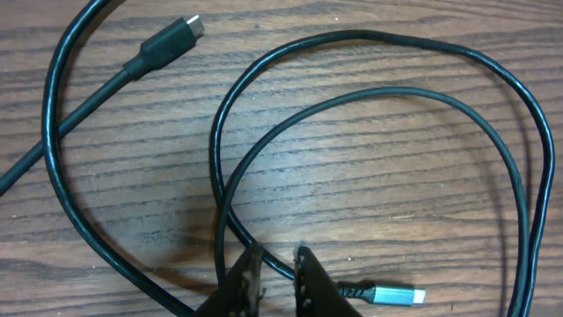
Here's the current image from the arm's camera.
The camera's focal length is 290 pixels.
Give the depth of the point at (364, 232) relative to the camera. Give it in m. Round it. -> I'd estimate 0.15m.
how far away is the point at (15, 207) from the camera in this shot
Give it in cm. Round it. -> That's 11cm.
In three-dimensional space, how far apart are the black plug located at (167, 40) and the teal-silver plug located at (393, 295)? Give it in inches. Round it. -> I'd say 6in.
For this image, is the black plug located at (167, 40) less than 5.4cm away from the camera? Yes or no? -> No.
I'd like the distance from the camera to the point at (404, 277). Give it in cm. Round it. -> The camera is 15cm from the point at (404, 277).
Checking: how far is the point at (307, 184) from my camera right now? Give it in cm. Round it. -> It's roughly 14cm from the lens.
